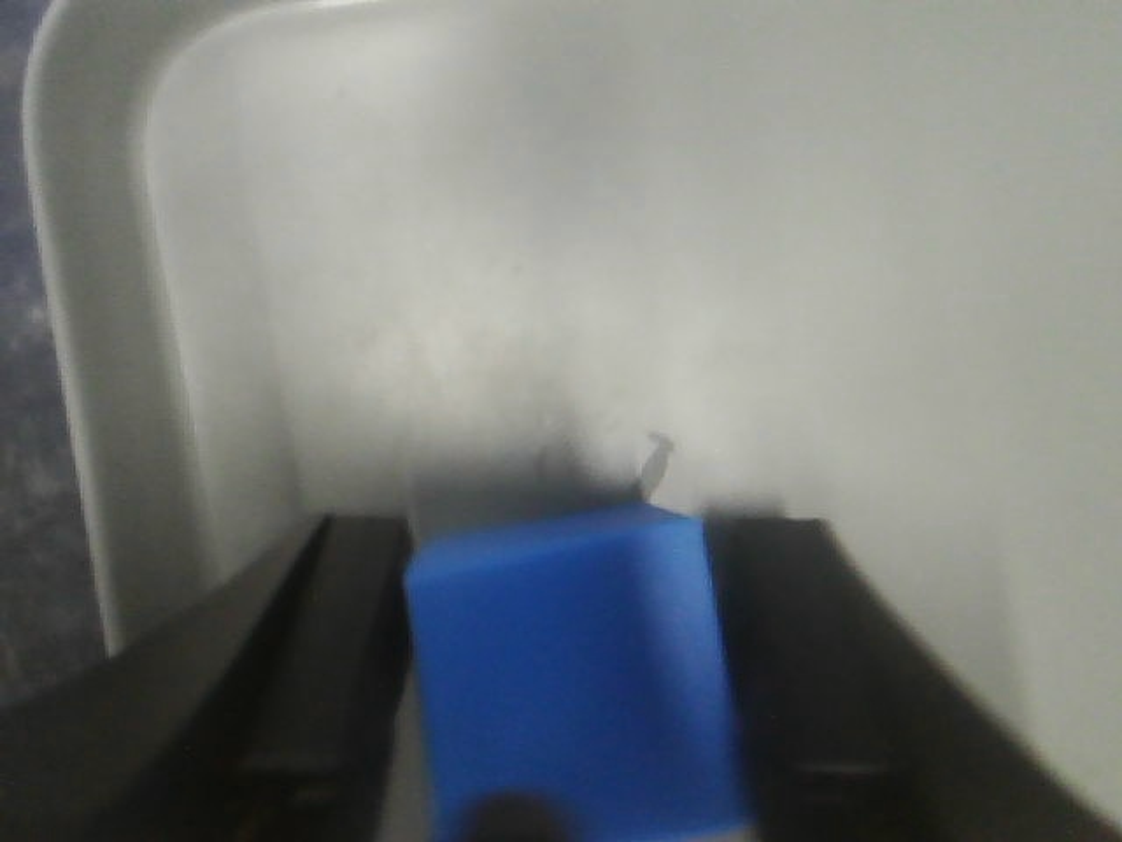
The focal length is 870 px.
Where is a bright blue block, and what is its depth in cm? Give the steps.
Location: (567, 635)
Endpoints: (423, 702), (722, 664)
Size in the image = √((722 − 423)² + (702 − 664)²) = 301 px
True size ≈ 3.3 cm
Depth = focal length × true size ÷ size in the image = 870 × 3.3 ÷ 301 = 9.5 cm
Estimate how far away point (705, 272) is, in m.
0.138
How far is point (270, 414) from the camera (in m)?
0.126
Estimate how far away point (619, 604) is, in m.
0.095
